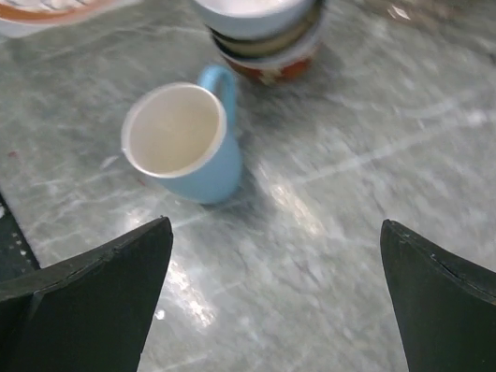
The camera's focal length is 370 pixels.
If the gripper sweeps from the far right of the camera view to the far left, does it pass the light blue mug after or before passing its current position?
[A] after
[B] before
A
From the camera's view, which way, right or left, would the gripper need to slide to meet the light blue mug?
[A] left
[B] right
A
